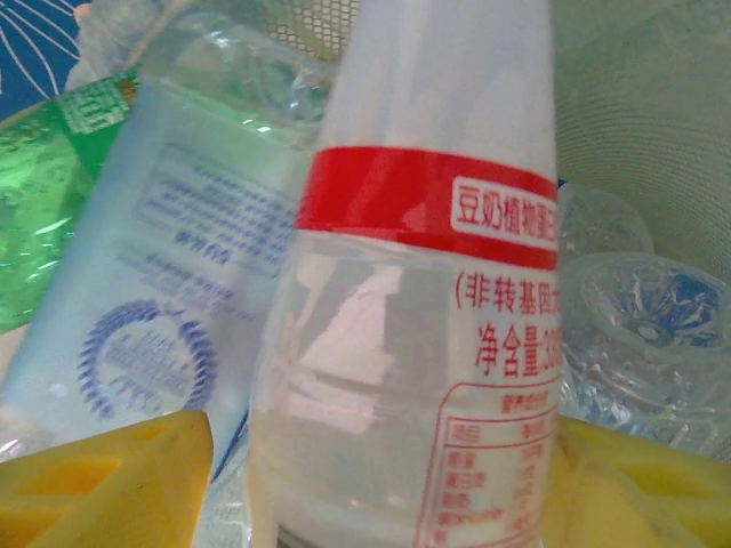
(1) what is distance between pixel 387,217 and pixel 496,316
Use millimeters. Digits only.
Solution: 21
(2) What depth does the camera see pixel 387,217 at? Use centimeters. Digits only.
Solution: 6.4
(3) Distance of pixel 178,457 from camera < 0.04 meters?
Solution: nope
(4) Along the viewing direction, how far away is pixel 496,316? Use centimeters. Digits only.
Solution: 6.4
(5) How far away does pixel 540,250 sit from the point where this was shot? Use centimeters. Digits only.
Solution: 6.9
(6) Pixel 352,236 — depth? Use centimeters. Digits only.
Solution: 6.6
